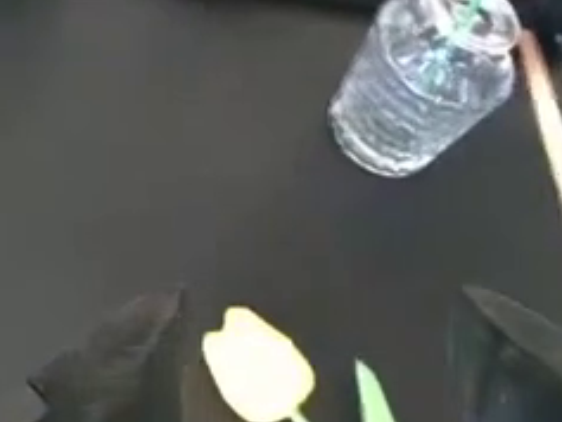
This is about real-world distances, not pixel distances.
Operator: Calculate the distance from the spot at x=200, y=86 to the spot at x=269, y=171.
Robot: 60 millimetres.
Operator: Calculate the distance from the spot at x=503, y=13 to the spot at x=36, y=259.
Robot: 242 millimetres.
Operator: Calculate the distance from the spot at x=444, y=252 to the spot at x=124, y=157.
Robot: 172 millimetres.
Operator: distance from camera to the spot at x=269, y=171?
Robot: 394 millimetres.
Operator: Depth to the spot at x=503, y=13, please.
Robot: 362 millimetres.
Operator: Could you estimate how far the spot at x=200, y=86 is from the camera?
Robot: 406 millimetres.
Operator: Can you tell how far the spot at x=444, y=252 is from the camera?
Robot: 407 millimetres.
Operator: does the spot at x=27, y=148 exceed 220 millimetres in distance from the camera
Robot: Yes.
